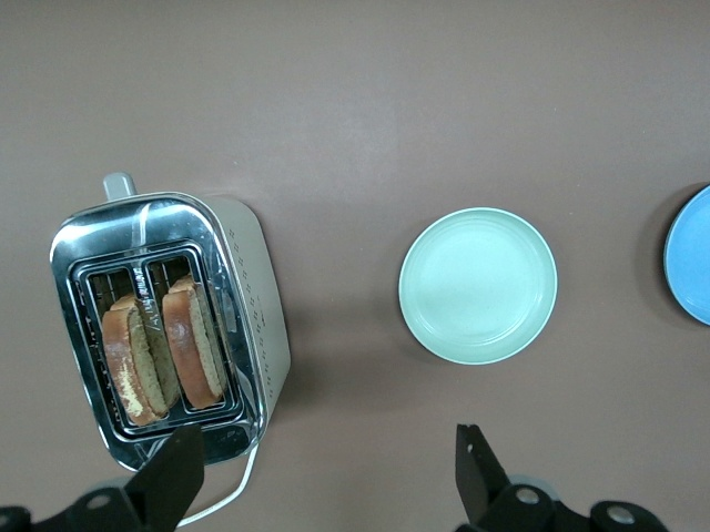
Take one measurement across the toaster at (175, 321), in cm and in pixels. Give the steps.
True size ~ 24.5 cm
Edge pixels: (141, 194), (214, 463)
Size in the image = sqrt((214 - 141)**2 + (463 - 194)**2) = 279 px
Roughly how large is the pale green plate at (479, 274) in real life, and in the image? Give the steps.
True size ~ 19.7 cm
Edge pixels: (399, 285), (556, 285)
Size in the image = 556 - 399 = 157 px
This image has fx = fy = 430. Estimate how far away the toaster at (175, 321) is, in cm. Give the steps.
Depth = focal length * true size / size in the image = 430 * 24.5 / 279 = 37.8 cm
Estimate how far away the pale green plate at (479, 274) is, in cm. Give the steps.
Depth = focal length * true size / size in the image = 430 * 19.7 / 157 = 54.0 cm
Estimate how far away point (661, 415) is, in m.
0.587
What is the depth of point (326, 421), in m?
0.575
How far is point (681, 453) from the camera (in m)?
0.596
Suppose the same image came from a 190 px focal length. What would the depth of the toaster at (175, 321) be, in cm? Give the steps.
Depth = focal length * true size / size in the image = 190 * 24.5 / 279 = 16.7 cm
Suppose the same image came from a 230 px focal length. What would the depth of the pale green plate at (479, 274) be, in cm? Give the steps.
Depth = focal length * true size / size in the image = 230 * 19.7 / 157 = 28.9 cm
